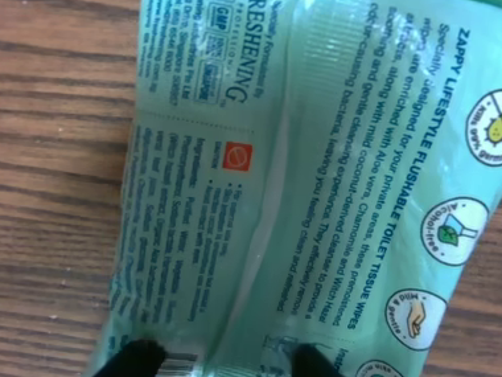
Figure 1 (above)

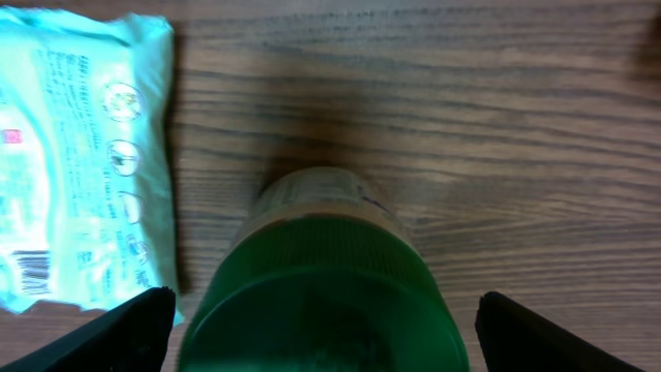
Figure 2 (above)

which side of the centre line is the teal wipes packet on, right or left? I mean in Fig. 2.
left

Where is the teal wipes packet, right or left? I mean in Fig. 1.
right

